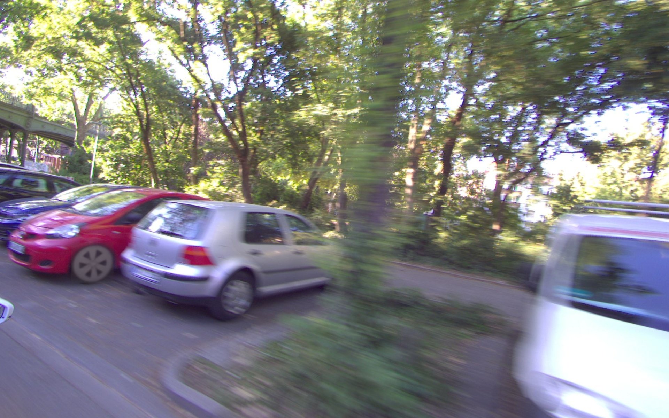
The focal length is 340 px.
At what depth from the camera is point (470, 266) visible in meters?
9.86

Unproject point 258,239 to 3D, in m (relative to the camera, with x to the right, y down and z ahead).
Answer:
(-1.03, 0.27, 4.59)

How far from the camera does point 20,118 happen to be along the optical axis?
3275cm

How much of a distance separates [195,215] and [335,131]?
2369mm

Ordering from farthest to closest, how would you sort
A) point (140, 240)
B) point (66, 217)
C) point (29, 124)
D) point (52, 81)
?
point (29, 124), point (52, 81), point (66, 217), point (140, 240)

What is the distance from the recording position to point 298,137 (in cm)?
1956

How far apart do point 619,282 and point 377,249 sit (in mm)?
2436

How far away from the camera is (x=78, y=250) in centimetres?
519

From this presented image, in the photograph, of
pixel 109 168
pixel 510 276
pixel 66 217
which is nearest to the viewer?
pixel 66 217

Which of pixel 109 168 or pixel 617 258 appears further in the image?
pixel 109 168

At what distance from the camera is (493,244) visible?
972cm

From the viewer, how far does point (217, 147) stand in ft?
59.0

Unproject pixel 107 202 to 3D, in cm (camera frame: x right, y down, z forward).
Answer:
(-382, -25, 575)

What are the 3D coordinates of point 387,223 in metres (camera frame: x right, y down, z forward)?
(0.42, 0.04, 2.83)

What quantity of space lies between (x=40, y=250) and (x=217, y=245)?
9.01 ft

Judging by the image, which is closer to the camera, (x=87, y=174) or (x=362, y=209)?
(x=362, y=209)

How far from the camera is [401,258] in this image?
1080 centimetres

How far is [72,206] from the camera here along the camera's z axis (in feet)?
19.7

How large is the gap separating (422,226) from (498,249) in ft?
16.9

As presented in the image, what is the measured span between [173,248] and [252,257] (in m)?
0.94

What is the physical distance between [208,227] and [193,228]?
22cm

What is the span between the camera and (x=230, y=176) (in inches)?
758

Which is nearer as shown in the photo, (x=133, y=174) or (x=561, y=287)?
(x=561, y=287)
